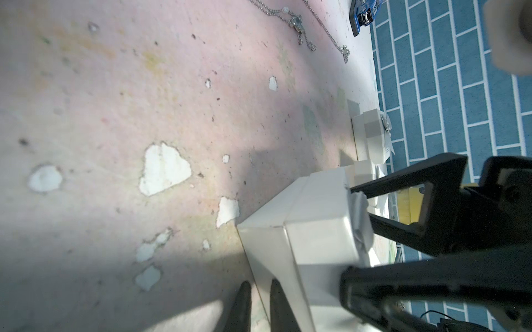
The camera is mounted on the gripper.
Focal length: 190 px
The lid at <316, 219>: does the gripper go up or down in its camera picture to point straight at it? Return JSON.

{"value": "up"}

lateral offset of the lid at <316, 219> from the gripper fingers, in cm? Return JSON. Positive means right.

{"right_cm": 2.2}

